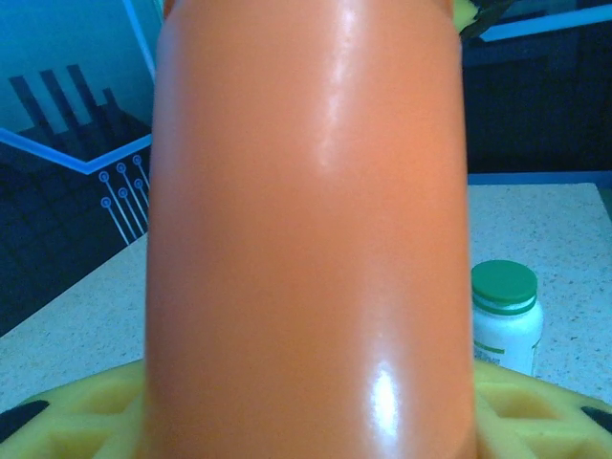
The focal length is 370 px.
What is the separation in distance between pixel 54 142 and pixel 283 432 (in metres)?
0.643

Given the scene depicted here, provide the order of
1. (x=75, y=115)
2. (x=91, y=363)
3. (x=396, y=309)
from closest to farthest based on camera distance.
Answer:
(x=396, y=309) < (x=91, y=363) < (x=75, y=115)

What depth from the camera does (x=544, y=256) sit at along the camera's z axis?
1.317 feet

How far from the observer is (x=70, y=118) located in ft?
1.856

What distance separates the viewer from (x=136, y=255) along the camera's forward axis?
61.7 cm

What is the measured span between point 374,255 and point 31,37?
2.186 ft

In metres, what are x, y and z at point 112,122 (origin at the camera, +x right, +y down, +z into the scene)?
(-0.329, -0.180, 0.627)

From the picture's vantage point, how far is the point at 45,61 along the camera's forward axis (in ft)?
1.744

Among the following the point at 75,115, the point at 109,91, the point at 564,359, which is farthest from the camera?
the point at 109,91

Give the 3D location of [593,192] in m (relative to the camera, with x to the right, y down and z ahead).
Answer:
(0.383, -0.048, 0.490)

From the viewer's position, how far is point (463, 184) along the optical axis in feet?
0.197

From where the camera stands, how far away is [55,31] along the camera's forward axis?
21.36 inches

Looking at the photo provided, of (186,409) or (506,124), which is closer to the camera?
(186,409)

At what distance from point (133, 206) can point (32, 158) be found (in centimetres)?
17.6

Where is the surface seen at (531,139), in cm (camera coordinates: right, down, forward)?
(34.7, -13.9, 56.9)

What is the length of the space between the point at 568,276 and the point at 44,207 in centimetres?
67.0

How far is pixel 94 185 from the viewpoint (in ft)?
1.976

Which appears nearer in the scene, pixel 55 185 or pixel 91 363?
pixel 91 363

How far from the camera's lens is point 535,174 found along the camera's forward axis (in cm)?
58.6

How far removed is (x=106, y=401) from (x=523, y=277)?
24.0cm

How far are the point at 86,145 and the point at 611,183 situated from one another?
0.794 meters

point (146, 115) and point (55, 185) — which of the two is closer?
point (55, 185)

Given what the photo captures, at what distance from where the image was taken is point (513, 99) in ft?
1.813
